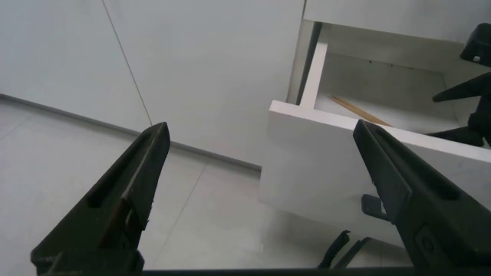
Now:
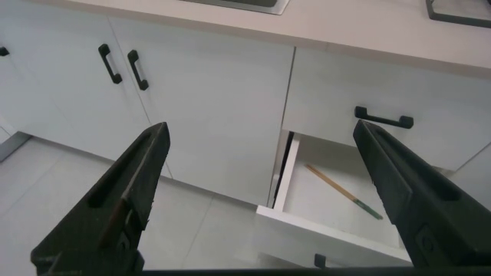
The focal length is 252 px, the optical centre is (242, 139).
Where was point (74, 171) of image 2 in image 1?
[40, 133]
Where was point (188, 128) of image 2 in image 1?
[168, 40]
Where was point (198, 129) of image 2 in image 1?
[181, 40]
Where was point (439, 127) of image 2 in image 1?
out of view
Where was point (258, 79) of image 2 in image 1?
out of view
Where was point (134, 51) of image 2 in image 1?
out of view
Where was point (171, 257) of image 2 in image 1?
[152, 233]
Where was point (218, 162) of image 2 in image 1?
[211, 97]
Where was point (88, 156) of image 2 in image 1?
[60, 117]
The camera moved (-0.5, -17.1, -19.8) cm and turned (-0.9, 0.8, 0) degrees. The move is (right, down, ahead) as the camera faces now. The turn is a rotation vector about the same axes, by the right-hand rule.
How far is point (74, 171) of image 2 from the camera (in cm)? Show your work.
Same point in image 1: (40, 133)
Lens distortion: small
With the camera's turn undone = (40, 133) rotated by (0.9, -0.8, 0) degrees = (34, 129)
Shift in y = 129 - 171 = -42 px
Pixels from centre = 129 - 139 = -10 px
Depth = (focal length * move down - pixels from centre * move ahead) / shift = (252 * (-17.1) - (-10) * (-19.8)) / (-42) = (-4309.2 - 198) / (-42) = -4507.2 / (-42) = 107.3 cm
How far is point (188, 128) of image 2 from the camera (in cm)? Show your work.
Same point in image 1: (168, 40)
Lens distortion: small
With the camera's turn undone = (168, 40) rotated by (0.9, -0.8, 0) degrees = (164, 35)
Shift in y = 35 - 128 = -93 px
Pixels from centre = 35 - 139 = -104 px
Depth = (focal length * move down - pixels from centre * move ahead) / shift = (252 * (-17.1) - (-104) * (-19.8)) / (-93) = (-4309.2 - 2059.2) / (-93) = -6368.4 / (-93) = 68.5 cm
